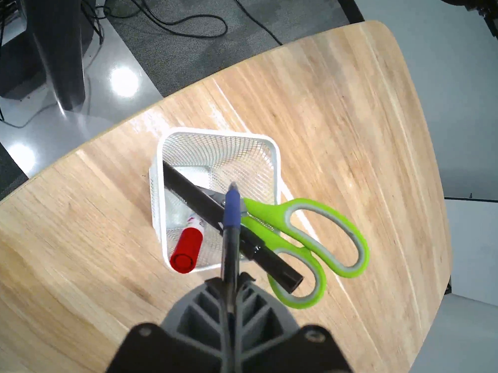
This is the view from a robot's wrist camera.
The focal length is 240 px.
Width across the red-capped marker at column 187, row 251, please. (Unit: centimetres) Use a full sentence. Answer: The red-capped marker at column 187, row 251 is approximately 1.6 centimetres in width.
Next, the distance between the red-capped marker at column 187, row 251 and the blue pen at column 232, row 214. (Unit: centimetres) Reply in plain English. Answer: Straight-line distance, the red-capped marker at column 187, row 251 to the blue pen: 3.8 centimetres.
Distance from the black marker at column 206, row 203 to the scissors at column 310, row 241 in centimetres? Use a full sentence. Answer: As the crow flies, the scissors to the black marker at column 206, row 203 is 8.3 centimetres.
